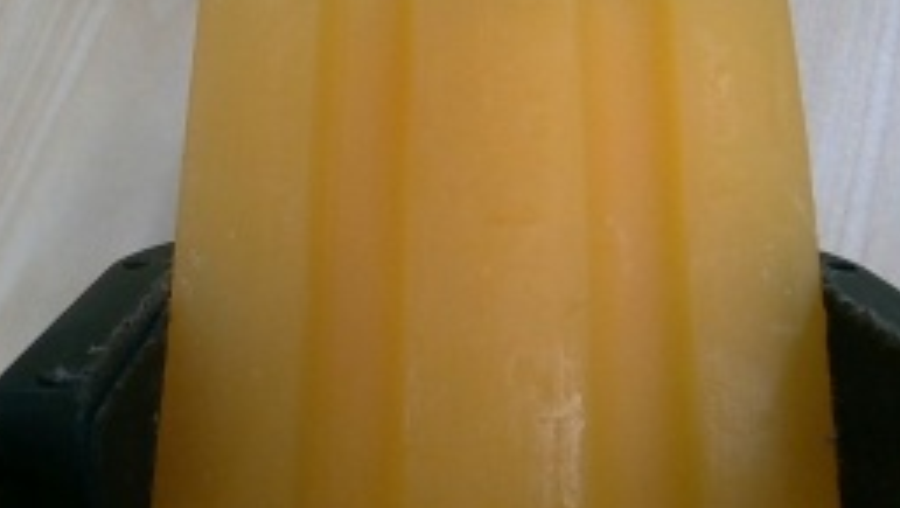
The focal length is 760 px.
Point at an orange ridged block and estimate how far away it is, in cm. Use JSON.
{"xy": [495, 457], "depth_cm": 7.2}
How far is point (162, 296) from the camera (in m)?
0.08
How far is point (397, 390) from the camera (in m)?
0.07
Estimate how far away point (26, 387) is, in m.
0.07
